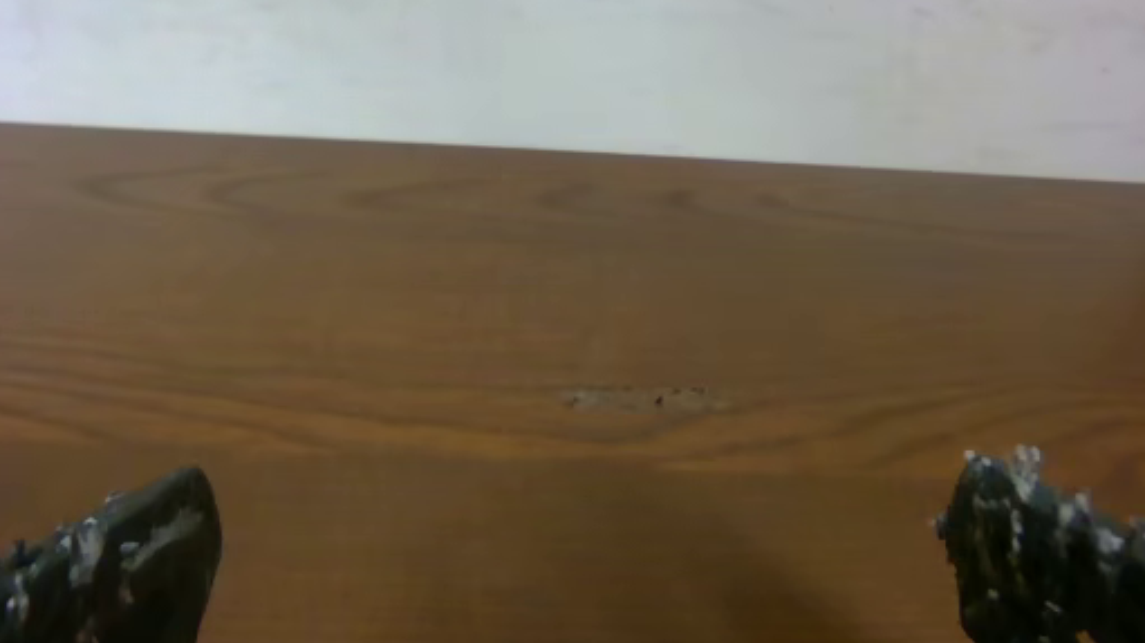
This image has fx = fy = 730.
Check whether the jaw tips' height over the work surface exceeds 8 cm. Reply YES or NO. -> YES
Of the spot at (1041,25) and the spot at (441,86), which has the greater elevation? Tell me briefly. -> The spot at (1041,25) is higher.
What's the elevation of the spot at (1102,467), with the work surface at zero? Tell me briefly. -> It's 0.0 cm up.
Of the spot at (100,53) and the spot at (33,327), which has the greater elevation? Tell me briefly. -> It's the spot at (100,53).
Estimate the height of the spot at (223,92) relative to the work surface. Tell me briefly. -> It's 3.5 cm up.
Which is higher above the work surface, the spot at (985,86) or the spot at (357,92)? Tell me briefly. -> The spot at (985,86) is higher.
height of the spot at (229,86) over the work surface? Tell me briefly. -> Its height is 3.9 cm.
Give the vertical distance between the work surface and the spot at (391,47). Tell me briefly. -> It's 7.7 cm up.
